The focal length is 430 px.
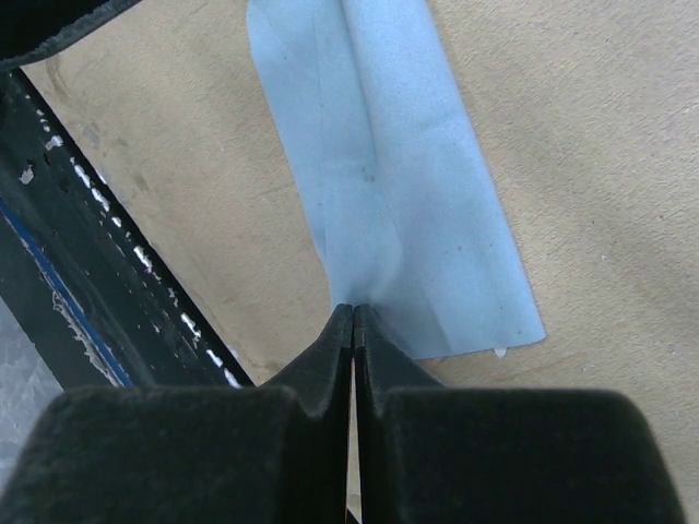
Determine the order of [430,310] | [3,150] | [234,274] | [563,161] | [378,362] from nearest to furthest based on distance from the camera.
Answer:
1. [378,362]
2. [563,161]
3. [430,310]
4. [234,274]
5. [3,150]

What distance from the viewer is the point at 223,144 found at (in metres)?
0.17

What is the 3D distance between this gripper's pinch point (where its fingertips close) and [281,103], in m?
0.08

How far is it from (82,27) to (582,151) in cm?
12.2

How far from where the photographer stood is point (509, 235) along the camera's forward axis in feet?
0.41

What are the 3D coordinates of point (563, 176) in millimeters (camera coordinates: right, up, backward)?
(57, 25, -117)

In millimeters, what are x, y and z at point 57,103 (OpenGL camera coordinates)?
(-143, 79, -202)

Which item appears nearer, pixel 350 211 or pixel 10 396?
pixel 350 211

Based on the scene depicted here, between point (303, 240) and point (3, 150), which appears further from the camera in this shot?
point (3, 150)

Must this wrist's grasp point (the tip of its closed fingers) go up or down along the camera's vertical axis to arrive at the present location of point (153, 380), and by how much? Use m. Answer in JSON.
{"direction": "down", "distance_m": 0.039}

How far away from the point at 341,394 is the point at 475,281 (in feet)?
0.24

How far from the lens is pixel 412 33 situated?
0.405ft

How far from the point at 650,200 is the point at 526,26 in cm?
5.6

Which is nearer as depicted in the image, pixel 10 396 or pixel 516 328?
pixel 516 328

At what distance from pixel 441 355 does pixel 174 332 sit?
0.12 meters

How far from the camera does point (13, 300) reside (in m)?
0.24

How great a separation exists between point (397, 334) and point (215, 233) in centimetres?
8.6

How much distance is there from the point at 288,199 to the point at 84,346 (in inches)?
5.80

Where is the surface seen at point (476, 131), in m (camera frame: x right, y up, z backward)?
(0.035, 0.040, -0.124)

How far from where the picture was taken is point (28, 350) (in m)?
0.24

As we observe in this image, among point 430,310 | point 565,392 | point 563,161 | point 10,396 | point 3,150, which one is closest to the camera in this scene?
point 565,392

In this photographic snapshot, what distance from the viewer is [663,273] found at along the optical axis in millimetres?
112

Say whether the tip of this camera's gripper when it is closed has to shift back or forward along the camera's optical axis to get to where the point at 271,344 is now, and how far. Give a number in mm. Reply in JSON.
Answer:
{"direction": "forward", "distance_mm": 27}

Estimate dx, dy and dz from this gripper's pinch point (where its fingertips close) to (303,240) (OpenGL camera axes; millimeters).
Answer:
(-19, 26, -9)

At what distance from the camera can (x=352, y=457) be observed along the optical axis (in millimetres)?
90

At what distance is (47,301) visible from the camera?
0.743 ft

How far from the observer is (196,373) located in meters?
0.20
